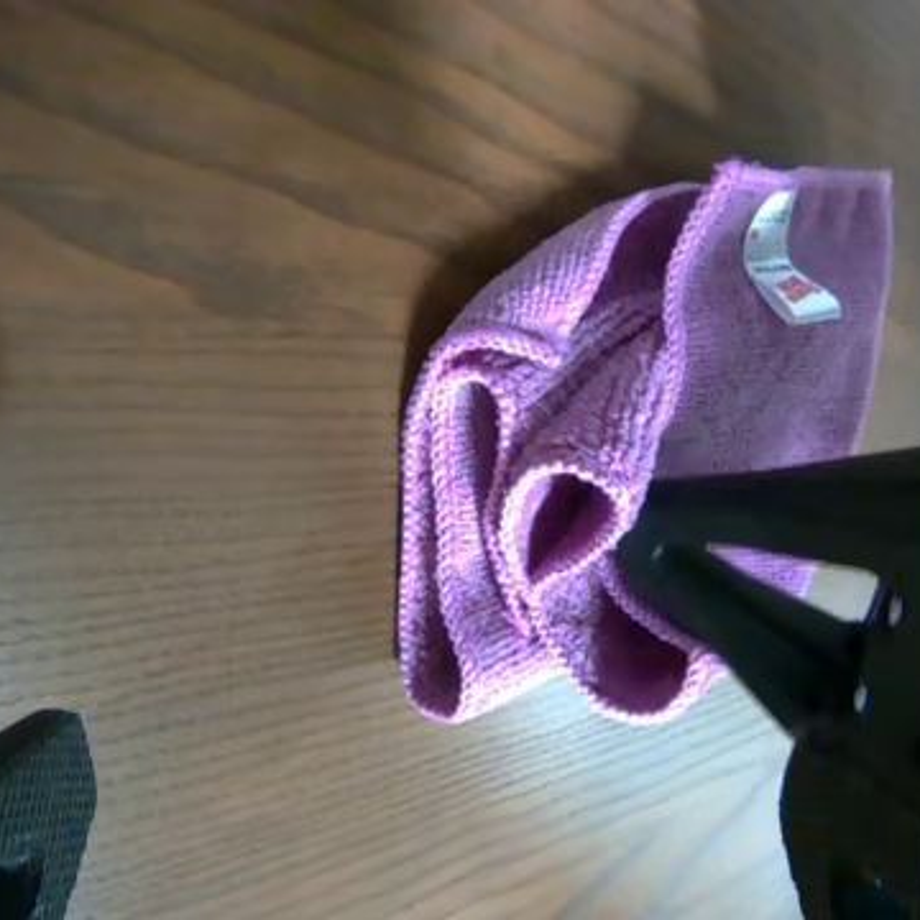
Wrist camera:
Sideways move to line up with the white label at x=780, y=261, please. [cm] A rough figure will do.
Right: 9 cm
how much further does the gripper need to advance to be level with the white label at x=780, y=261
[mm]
About 140 mm
